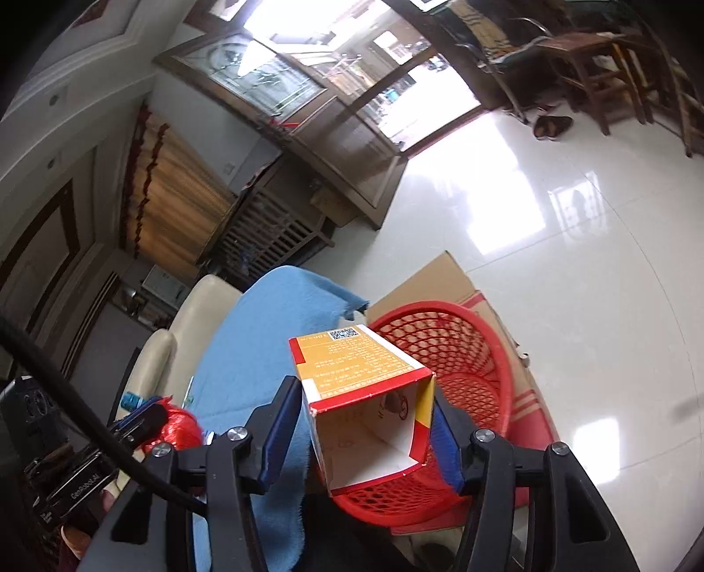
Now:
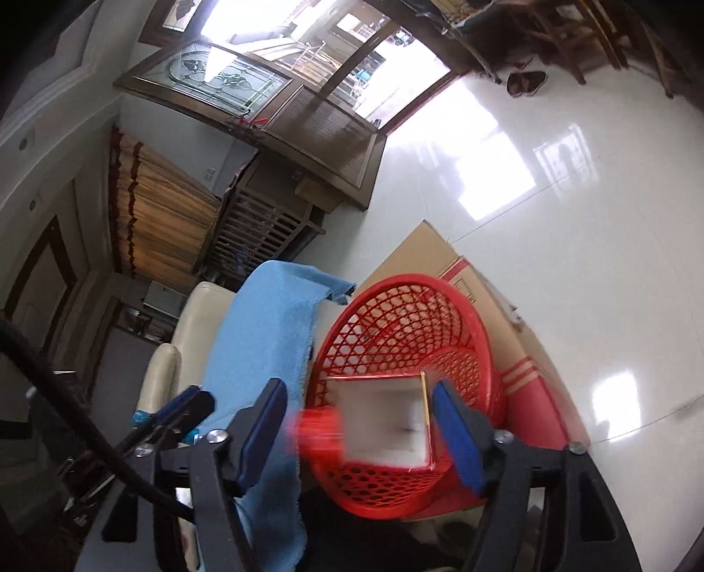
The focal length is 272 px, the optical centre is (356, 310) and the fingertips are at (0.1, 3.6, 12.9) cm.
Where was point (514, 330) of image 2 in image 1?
[521, 364]
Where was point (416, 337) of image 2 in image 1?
[430, 360]
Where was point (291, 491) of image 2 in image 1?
[295, 495]
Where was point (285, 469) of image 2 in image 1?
[293, 472]
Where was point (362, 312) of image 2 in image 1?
[385, 330]
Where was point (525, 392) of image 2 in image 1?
[526, 421]
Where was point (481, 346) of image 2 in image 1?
[504, 375]
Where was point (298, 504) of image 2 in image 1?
[300, 507]
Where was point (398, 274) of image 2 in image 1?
[428, 299]
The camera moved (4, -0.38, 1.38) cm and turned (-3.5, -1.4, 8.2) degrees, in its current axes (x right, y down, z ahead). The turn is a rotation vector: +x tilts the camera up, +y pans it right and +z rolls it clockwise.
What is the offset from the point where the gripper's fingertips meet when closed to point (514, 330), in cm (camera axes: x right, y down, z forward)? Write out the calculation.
Match in image 1: (521, 364)
Lens distortion: too large to triangulate
Estimated depth ≈ 28.7 cm
Right of the camera ≈ 19.0 cm
Down from the camera ≈ 2.4 cm
From the fingertips = (right, down, depth) − fingertips = (19.0, 2.4, 28.7) − (0.1, 3.6, 12.9) = (18.9, -1.2, 15.8) cm
Would closing now pinch that exact spot? no
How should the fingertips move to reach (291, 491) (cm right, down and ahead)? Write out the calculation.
Match in image 1: (295, 495)
Lens distortion: too large to triangulate
Estimated depth ≈ 24.7 cm
Right of the camera ≈ -7.3 cm
Down from the camera ≈ 20.2 cm
From the fingertips = (right, down, depth) − fingertips = (-7.3, 20.2, 24.7) − (0.1, 3.6, 12.9) = (-7.4, 16.6, 11.8) cm
Would closing now pinch that exact spot? no
